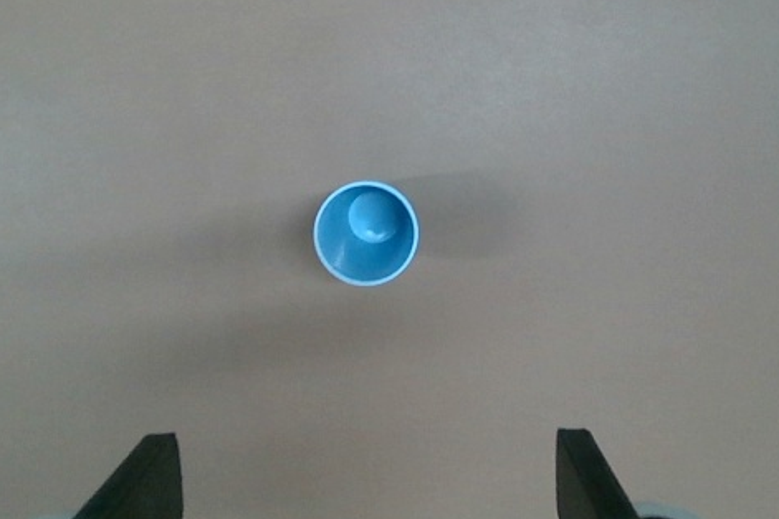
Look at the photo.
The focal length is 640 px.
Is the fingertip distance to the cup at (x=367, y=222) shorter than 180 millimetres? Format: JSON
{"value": false}
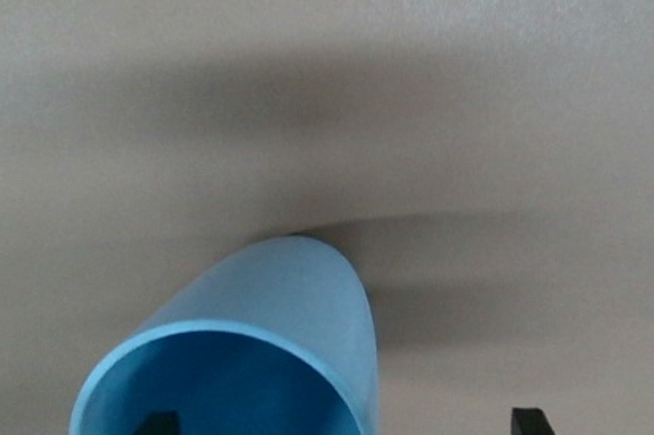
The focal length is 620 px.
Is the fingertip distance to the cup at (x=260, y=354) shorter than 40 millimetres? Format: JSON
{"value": false}
